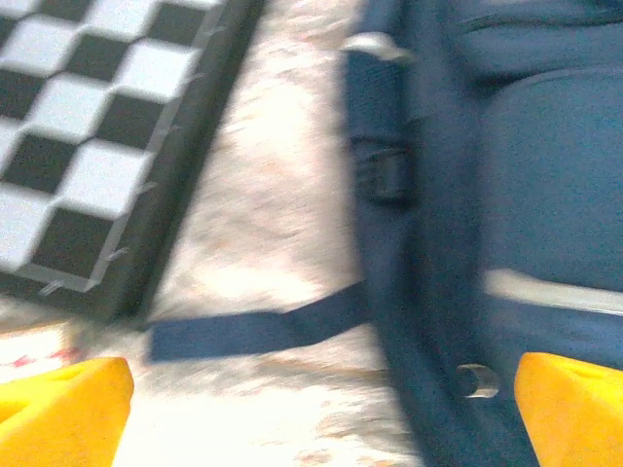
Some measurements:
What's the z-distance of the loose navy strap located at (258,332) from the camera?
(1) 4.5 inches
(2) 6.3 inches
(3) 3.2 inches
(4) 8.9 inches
4
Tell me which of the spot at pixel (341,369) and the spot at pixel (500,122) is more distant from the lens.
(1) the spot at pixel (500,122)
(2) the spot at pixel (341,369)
2
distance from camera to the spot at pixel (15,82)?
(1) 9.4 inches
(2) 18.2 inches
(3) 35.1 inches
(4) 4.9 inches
1
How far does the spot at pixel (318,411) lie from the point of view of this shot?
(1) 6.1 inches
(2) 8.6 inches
2
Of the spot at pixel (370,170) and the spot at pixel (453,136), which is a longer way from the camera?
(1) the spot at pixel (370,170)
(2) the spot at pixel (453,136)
1
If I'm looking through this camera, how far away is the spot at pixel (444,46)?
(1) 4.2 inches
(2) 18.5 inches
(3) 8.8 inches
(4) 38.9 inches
3
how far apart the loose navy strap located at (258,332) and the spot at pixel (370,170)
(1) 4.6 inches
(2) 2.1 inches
1
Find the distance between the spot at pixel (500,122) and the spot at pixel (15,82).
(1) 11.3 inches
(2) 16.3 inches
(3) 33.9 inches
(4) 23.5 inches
1
